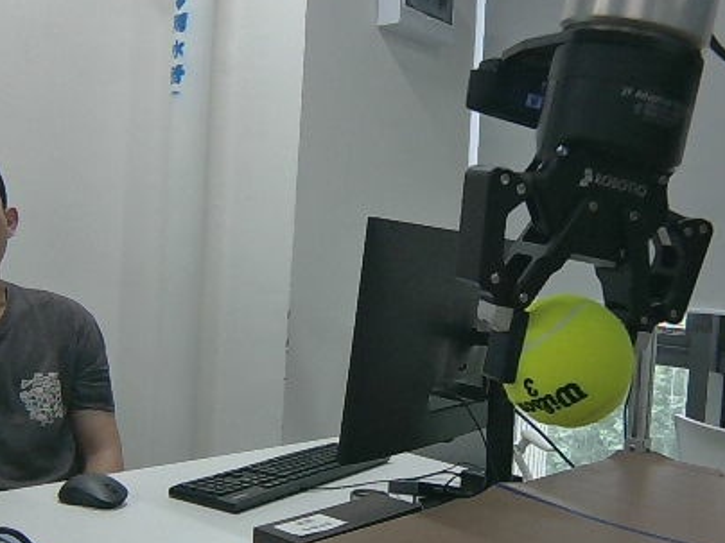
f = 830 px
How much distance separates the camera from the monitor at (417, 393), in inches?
It's 46.6 inches away.
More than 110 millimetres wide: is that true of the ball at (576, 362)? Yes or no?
No
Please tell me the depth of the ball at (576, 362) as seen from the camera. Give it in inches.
Roughly 15.7 inches from the viewpoint.
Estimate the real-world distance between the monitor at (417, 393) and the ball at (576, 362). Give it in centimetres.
Close to 79.4 centimetres.
